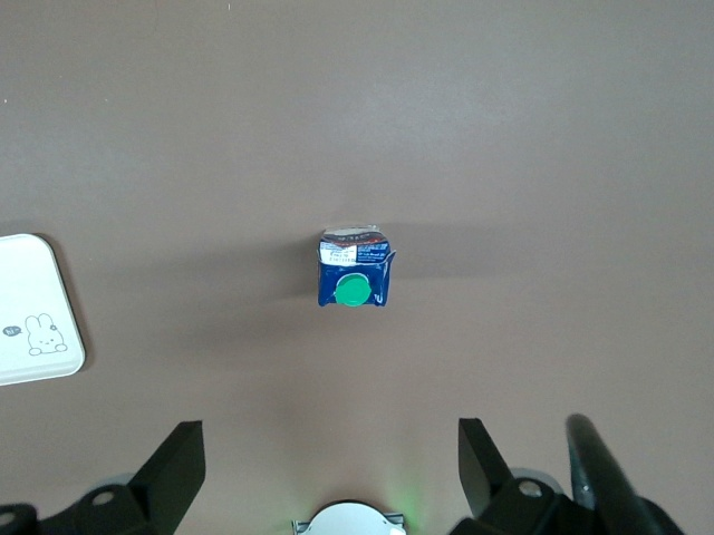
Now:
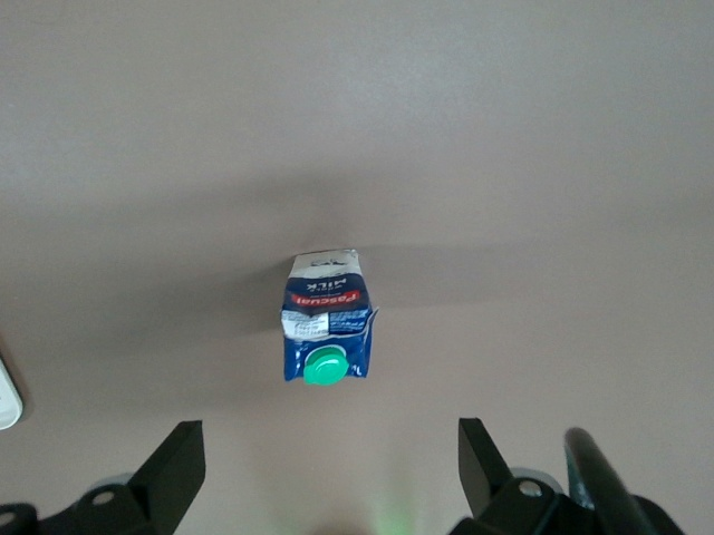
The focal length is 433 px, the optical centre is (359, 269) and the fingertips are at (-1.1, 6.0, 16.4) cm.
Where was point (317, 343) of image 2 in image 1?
[347, 268]
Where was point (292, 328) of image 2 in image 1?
[328, 255]
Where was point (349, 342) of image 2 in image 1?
[372, 271]
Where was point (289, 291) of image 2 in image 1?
[325, 237]
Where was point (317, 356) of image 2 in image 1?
[346, 279]
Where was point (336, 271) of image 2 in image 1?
[361, 231]
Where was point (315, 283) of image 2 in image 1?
[344, 237]
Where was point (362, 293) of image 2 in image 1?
[382, 240]
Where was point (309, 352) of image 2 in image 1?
[340, 277]
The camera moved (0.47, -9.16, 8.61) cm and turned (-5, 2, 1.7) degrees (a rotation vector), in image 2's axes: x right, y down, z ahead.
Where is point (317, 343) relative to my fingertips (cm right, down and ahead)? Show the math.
Match in image 1: (347, 268)
Lens distortion: small
With the camera's turn undone = (347, 268) rotated by (5, -2, -1.7) degrees = (331, 231)
Disparity in y = 231 − 343 = -112 px
Pixels from centre = 231 − 269 = -38 px
Depth = (focal length × move down − pixels from centre × move ahead) ÷ disparity = (433 × (-9.16) − (-38) × 8.61) ÷ (-112) = (-3966.28 − (-327.18)) ÷ (-112) = -3639.1 ÷ (-112) = 32.5 cm
Right of the camera = (x − centre x) × depth ÷ focal length = (317 − 359) × 32.5 ÷ 433 = -3.2 cm
Down from the camera = (y − centre y) × depth ÷ focal length = (343 − 269) × 32.5 ÷ 433 = 5.6 cm
From the fingertips = (right, down, depth) − fingertips = (-3.2, 5.6, 32.5) − (-1.1, 6.0, 16.4) = (-2.1, -0.4, 16.1) cm
Would the fingertips close on that exact spot? no
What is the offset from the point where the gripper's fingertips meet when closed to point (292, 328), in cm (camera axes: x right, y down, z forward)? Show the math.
Match in image 1: (328, 255)
Lens distortion: small
With the camera's turn undone = (328, 255) rotated by (5, -2, -1.7) degrees = (312, 218)
Disparity in y = 218 − 328 = -110 px
Pixels from centre = 218 − 269 = -51 px
Depth = (focal length × move down − pixels from centre × move ahead) ÷ disparity = (433 × (-9.16) − (-51) × 8.61) ÷ (-110) = (-3966.28 − (-439.11)) ÷ (-110) = -3527.17 ÷ (-110) = 32.1 cm
Right of the camera = (x − centre x) × depth ÷ focal length = (292 − 359) × 32.1 ÷ 433 = -5.0 cm
Down from the camera = (y − centre y) × depth ÷ focal length = (328 − 269) × 32.1 ÷ 433 = 4.4 cm
From the fingertips = (right, down, depth) − fingertips = (-5.0, 4.4, 32.1) − (-1.1, 6.0, 16.4) = (-3.9, -1.6, 15.7) cm
Would the fingertips close on that exact spot? no
